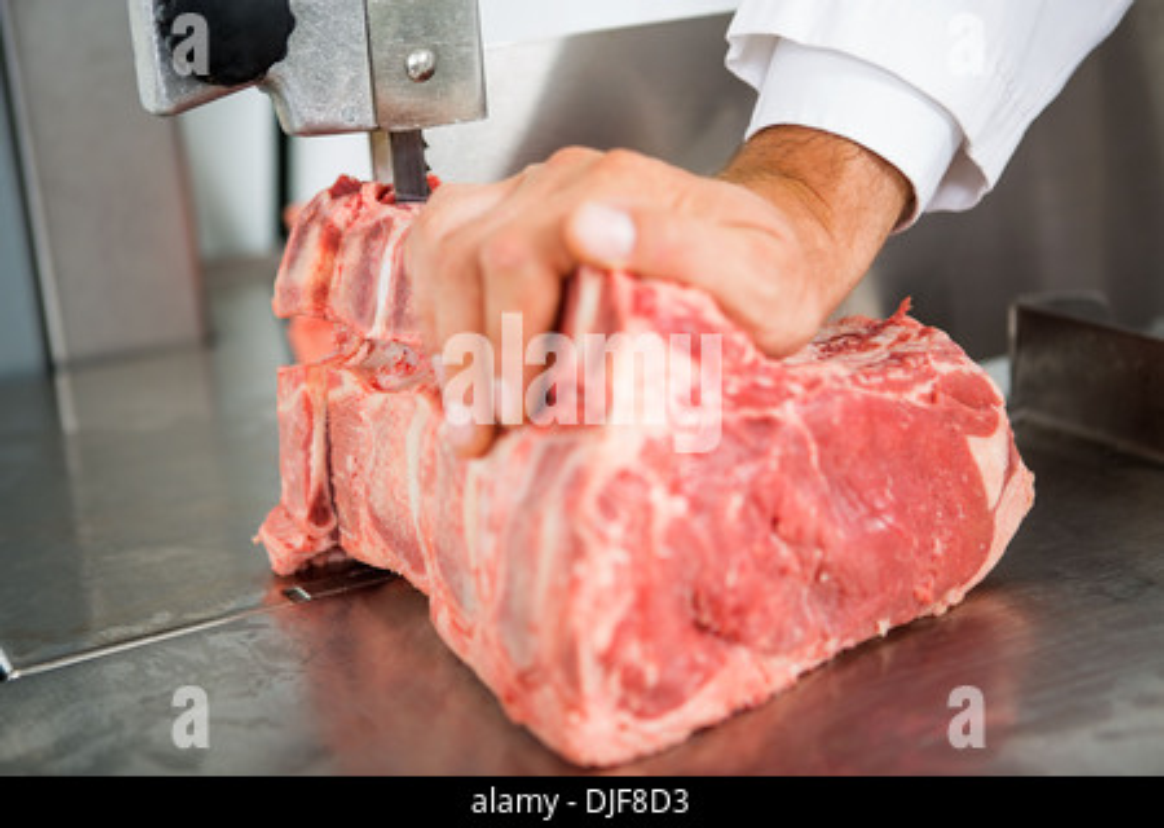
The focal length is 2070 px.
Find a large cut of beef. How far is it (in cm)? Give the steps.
Pixel: (622, 505)
Endpoints: (280, 438), (1004, 547)
Size in the image = √((1004 − 280)² + (547 − 438)²) = 732 px
True size ≈ 27.5 cm
Depth = focal length × true size / size in the image = 2070 × 27.5 / 732 = 77.8 cm
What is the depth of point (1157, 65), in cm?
124.4
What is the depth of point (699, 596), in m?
0.75
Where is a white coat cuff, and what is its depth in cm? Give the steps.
Pixel: (854, 109)
Endpoints: (733, 50), (953, 159)
Size in the image = √((953 − 733)² + (159 − 50)²) = 246 px
True size ≈ 10.6 cm
Depth = focal length × true size / size in the image = 2070 × 10.6 / 246 = 89.2 cm
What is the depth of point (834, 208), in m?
0.85
